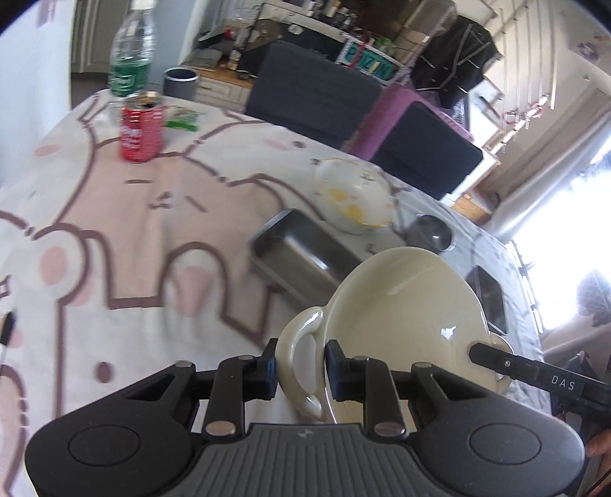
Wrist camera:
Query: Can you measure the worktop seen at (134,214) to the surface at (186,310)?
A) 14.4cm
B) 25.3cm
Result: A) 14.4cm
Query: What's the camera depth reading for the steel square pan seen at (305,252)?
A) 15.7cm
B) 24.4cm
C) 38.1cm
D) 10.1cm
Result: C) 38.1cm
Query: Now determine: the cream two-handled bowl seen at (404,317) or the worktop seen at (134,214), which is farther from the camera?
A) the cream two-handled bowl
B) the worktop
Result: B) the worktop
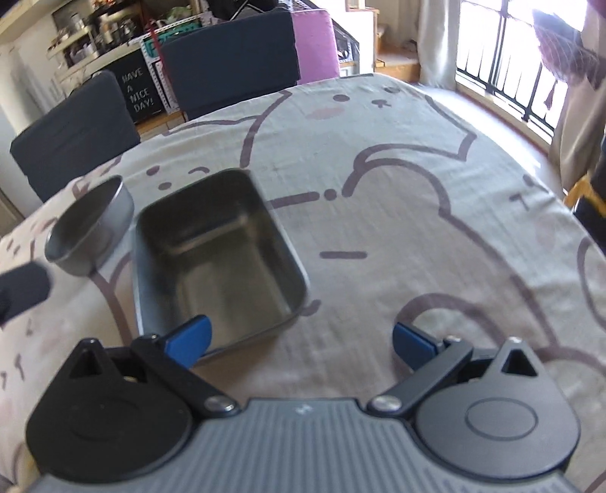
Query: Can you measure the surface at (465,194) to the surface at (125,311)?
A) 59.6cm
B) 32.2cm
Result: B) 32.2cm
Query: What's the camera depth reading for the surface at (86,333)?
A) 19.1cm
B) 9.3cm
C) 2.2cm
D) 4.5cm
Result: A) 19.1cm
Query: Now determine: the surface at (400,54) or the surface at (366,231), which is farther from the camera?
A) the surface at (400,54)
B) the surface at (366,231)
Result: A) the surface at (400,54)
